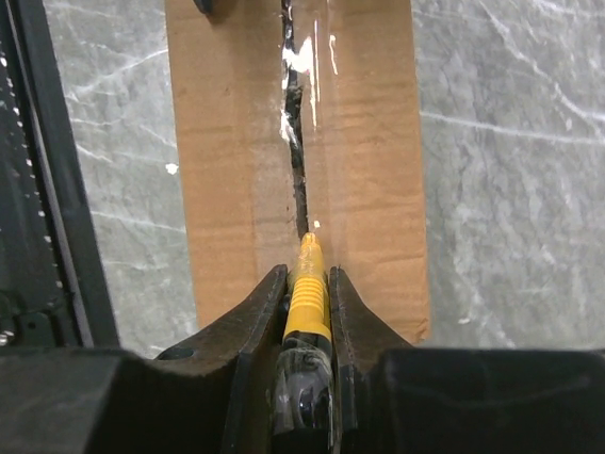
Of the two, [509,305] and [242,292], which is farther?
[509,305]

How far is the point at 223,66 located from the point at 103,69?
0.194 meters

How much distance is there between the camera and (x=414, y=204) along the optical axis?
190 mm

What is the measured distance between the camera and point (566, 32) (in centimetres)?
31.3

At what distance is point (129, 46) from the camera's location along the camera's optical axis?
333 mm

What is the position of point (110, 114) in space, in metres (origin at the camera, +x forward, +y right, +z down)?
(0.337, -0.152, -0.089)

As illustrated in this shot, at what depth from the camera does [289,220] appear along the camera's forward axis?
192mm

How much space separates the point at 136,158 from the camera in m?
0.339

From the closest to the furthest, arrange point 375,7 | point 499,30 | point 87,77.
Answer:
1. point 375,7
2. point 499,30
3. point 87,77

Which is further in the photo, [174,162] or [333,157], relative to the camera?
[174,162]

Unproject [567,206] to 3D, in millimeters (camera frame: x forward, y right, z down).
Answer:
(322, 211, -17)

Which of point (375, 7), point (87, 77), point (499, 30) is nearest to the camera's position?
point (375, 7)

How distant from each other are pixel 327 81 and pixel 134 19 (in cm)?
22.4

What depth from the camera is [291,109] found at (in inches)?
7.47

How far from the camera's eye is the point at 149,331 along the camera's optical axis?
34.8 centimetres

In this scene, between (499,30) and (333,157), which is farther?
(499,30)

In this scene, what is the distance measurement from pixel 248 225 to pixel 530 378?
0.168 m

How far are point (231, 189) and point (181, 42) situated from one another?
7.1 cm

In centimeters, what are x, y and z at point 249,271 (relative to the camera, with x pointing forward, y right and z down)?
(19.5, -2.4, 2.0)

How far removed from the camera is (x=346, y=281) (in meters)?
0.128

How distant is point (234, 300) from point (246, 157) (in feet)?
0.216

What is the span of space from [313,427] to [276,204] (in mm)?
125

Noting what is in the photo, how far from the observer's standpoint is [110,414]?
3.6 cm
